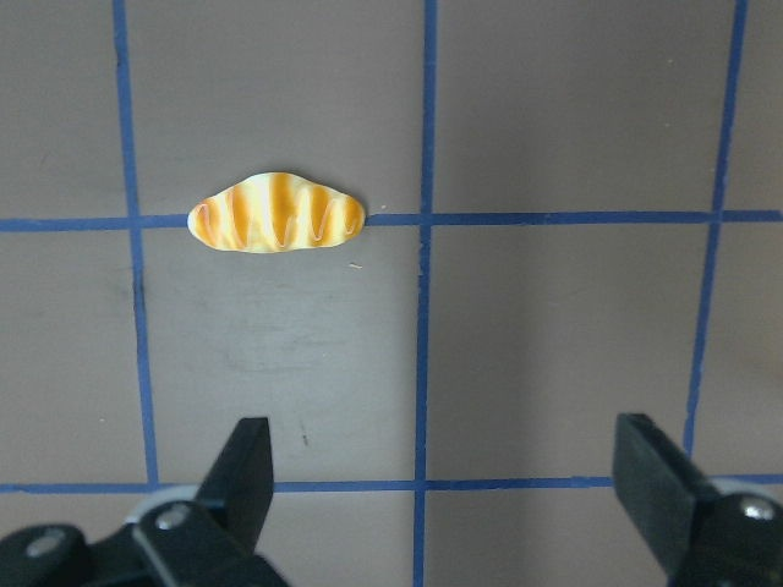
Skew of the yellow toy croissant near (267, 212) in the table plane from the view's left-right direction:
6°
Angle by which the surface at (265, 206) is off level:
7°
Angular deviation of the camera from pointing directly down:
9°
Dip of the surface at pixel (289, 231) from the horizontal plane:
15°
